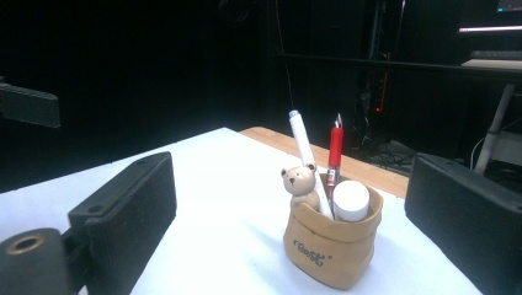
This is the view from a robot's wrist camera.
Prompt: If this photo were flipped upside down, would the white cylinder cap at pixel (350, 192) appear below the red pen at pixel (337, 132)?
A: yes B: no
Response: B

Prompt: Is more or less of the white cylinder cap at pixel (350, 192) found on the photo's right half than on its left half?
A: less B: more
Response: B

